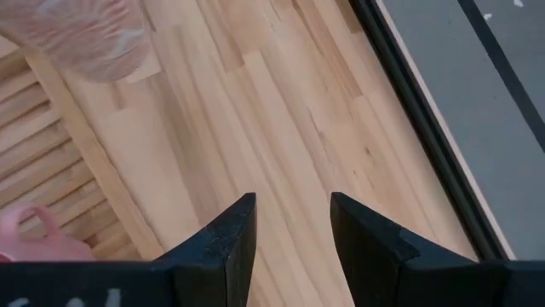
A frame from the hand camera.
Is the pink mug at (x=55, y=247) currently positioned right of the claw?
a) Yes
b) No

b

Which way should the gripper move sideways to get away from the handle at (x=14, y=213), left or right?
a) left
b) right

b

